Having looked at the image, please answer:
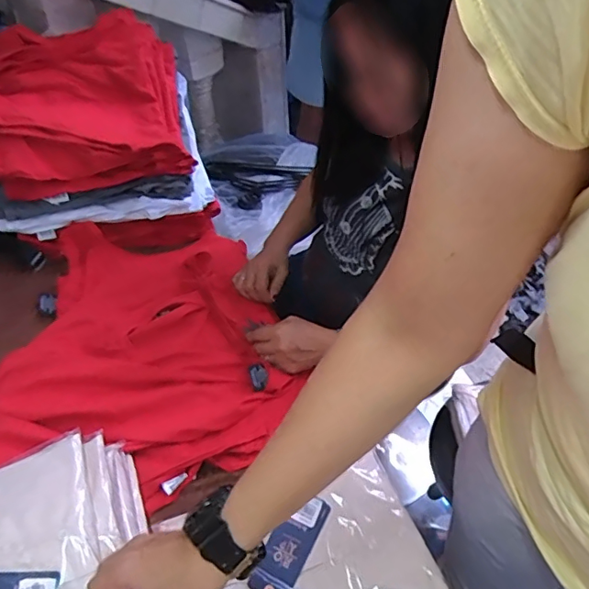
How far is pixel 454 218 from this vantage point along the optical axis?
276 millimetres

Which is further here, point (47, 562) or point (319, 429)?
point (47, 562)

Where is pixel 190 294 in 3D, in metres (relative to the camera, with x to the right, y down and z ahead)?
(-0.183, 0.001, 0.886)

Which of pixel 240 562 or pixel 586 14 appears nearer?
pixel 586 14

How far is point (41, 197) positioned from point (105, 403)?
439 mm

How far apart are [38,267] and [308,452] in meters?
0.78

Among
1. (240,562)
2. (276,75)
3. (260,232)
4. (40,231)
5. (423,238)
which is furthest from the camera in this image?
(276,75)

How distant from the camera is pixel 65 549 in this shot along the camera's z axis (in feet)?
1.51

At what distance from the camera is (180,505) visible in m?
0.66

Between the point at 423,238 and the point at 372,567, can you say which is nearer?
the point at 423,238

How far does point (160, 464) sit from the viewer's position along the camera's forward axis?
0.67m

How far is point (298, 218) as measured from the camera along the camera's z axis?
3.062 ft

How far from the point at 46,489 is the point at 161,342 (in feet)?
1.11

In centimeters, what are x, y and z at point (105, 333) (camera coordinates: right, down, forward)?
(-30.7, 6.4, 81.6)

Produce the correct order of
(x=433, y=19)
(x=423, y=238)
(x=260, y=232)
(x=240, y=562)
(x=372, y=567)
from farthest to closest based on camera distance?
(x=260, y=232), (x=433, y=19), (x=372, y=567), (x=240, y=562), (x=423, y=238)

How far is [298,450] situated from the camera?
381 mm

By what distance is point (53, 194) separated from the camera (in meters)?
0.92

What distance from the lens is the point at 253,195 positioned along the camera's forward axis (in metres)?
1.29

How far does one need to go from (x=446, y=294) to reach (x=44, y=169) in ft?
2.68

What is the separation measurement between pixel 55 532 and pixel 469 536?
0.46m

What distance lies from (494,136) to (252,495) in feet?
0.96

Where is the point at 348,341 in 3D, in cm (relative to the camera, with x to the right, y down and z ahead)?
(3.9, 3.5, 37.9)

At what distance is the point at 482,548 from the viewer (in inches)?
23.32
